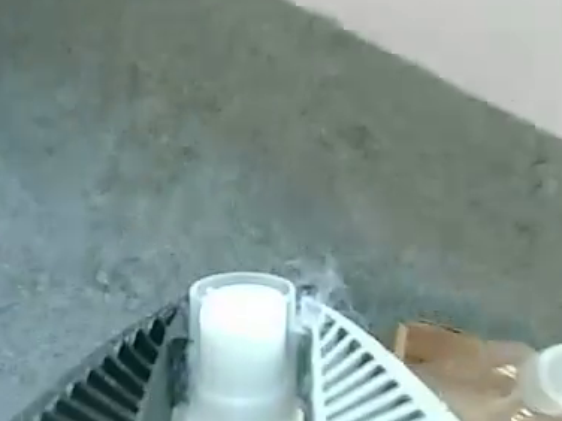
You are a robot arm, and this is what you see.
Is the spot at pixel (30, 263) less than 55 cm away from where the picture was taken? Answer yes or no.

yes

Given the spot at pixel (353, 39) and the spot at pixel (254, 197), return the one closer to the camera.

the spot at pixel (254, 197)

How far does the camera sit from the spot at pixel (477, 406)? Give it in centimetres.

35.4 cm

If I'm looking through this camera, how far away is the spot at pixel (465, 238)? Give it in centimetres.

39.0 cm

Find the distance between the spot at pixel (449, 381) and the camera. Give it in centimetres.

35.4 cm

